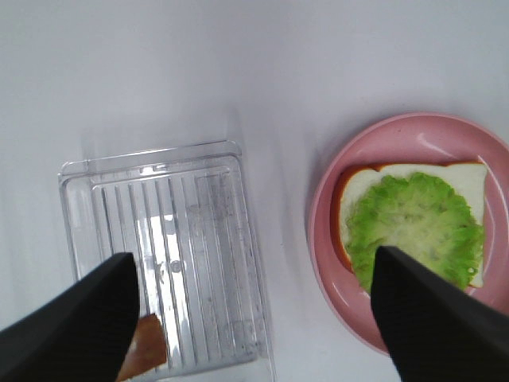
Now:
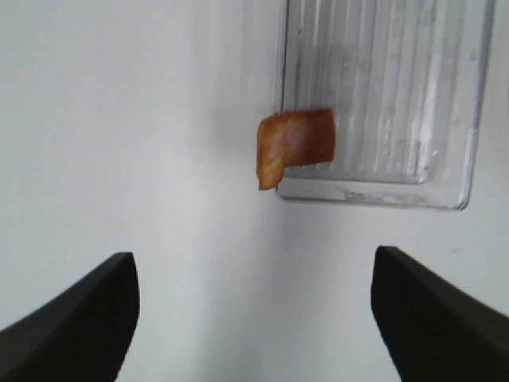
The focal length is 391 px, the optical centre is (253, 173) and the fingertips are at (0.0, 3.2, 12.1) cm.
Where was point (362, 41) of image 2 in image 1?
[169, 245]
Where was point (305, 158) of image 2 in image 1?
[139, 367]
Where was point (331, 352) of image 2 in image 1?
out of view
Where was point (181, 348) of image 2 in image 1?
out of view
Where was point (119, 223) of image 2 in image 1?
out of view
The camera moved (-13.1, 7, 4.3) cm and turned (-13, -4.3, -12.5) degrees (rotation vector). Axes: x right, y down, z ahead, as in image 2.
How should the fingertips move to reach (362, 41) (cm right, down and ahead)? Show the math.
In image 1: (169, 245)
Lens distortion: small
Without the rotation = (169, 245) rotated by (13, 4.3, 12.5) degrees = (196, 140)
Parallax in x = 196 − 362 = -166 px
Pixels from centre = 196 − 253 = -57 px
Depth = (focal length × move right − pixels from centre × move ahead) ÷ parallax = (391 × (-13.1) − (-57) × 4.3) ÷ (-166) = (-5122.1 − (-245.1)) ÷ (-166) = -4877 ÷ (-166) = 29.4 cm
Right of the camera ≈ 8.1 cm
Down from the camera ≈ -9.8 cm
Offset = (right, down, depth) − fingertips = (8.1, -9.8, 29.4) − (0.0, 3.2, 12.1) = (8.1, -13.0, 17.3) cm
Between the fingers? no
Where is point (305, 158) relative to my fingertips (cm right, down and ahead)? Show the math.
In image 1: (139, 367)
Lens distortion: small
Without the rotation = (139, 367) rotated by (13, 4.3, 12.5) degrees = (151, 241)
Parallax in x = 151 − 305 = -154 px
Pixels from centre = 151 − 253 = -102 px
Depth = (focal length × move right − pixels from centre × move ahead) ÷ parallax = (391 × (-13.1) − (-102) × 4.3) ÷ (-154) = (-5122.1 − (-438.6)) ÷ (-154) = -4683.5 ÷ (-154) = 30.4 cm
Right of the camera = (x − centre x) × depth ÷ focal length = (305 − 253) × 30.4 ÷ 391 = 4.0 cm
Down from the camera = (y − centre y) × depth ÷ focal length = (158 − 173) × 30.4 ÷ 391 = -1.2 cm
Offset = (right, down, depth) − fingertips = (4.0, -1.2, 30.4) − (0.0, 3.2, 12.1) = (4.0, -4.4, 18.3) cm
Between the fingers? no
